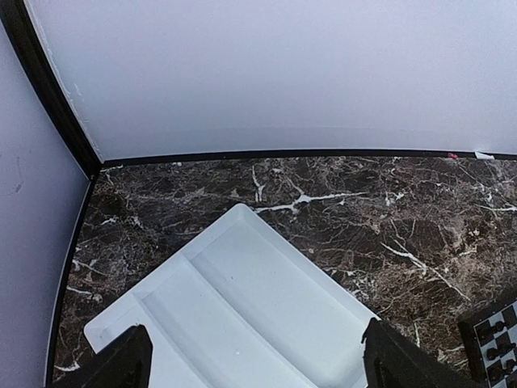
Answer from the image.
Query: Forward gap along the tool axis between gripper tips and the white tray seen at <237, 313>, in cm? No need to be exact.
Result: 16 centimeters
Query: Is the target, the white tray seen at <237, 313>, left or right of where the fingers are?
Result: left
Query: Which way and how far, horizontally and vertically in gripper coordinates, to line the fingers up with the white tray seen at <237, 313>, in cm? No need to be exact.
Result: 2 centimeters to the left; 17 centimeters down
